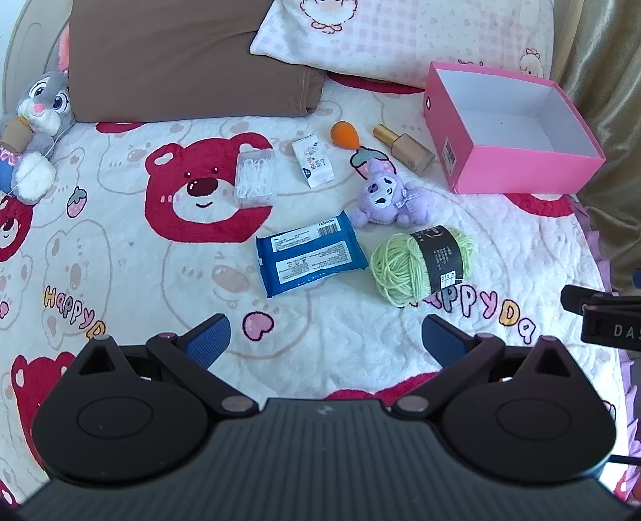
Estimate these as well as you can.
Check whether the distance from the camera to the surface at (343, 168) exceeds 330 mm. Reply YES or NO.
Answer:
YES
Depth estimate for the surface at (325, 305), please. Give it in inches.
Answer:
13.7 in
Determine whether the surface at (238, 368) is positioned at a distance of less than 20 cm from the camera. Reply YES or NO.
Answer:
NO
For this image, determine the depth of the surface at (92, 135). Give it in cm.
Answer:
51.8 cm
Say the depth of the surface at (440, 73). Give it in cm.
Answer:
41.7 cm
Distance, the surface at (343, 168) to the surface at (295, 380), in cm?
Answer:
30.8 cm
